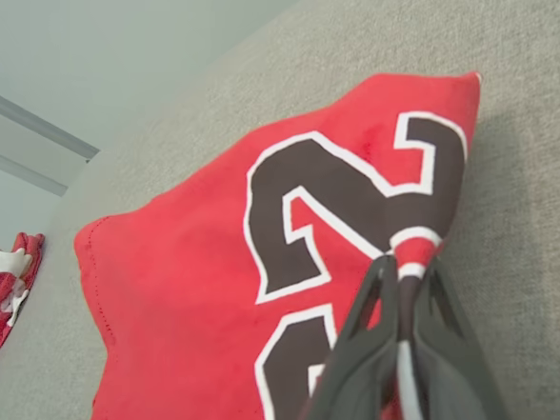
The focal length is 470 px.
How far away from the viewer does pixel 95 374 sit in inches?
11.99

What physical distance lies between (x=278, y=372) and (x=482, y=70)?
0.127m

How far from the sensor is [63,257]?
19.25 inches

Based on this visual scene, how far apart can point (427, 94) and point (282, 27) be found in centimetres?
26.1

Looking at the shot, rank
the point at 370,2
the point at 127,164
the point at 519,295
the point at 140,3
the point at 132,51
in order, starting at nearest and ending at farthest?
the point at 519,295 → the point at 370,2 → the point at 127,164 → the point at 140,3 → the point at 132,51

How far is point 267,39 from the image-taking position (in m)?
0.371

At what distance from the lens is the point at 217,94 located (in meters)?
0.384

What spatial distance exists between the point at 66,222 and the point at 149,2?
0.439 m

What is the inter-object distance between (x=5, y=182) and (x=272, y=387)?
118.6cm

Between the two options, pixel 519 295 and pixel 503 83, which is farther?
pixel 503 83

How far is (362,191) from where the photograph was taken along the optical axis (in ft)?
0.392

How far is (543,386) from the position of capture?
103mm

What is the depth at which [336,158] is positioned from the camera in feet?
0.434

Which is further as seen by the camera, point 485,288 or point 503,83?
point 503,83

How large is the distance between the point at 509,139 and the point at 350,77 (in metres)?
0.110

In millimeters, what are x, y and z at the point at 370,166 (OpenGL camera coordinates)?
(23, 11, -121)

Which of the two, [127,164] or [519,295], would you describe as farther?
[127,164]

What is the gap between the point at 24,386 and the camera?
1.352ft

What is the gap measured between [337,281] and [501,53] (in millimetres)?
109

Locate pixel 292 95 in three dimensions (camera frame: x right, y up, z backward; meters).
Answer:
(0.008, 0.065, -0.274)

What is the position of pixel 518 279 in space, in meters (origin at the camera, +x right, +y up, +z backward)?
(0.065, -0.019, -0.119)

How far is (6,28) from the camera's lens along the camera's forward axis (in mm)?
974

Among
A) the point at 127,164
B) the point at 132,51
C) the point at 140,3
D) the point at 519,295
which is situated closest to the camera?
the point at 519,295
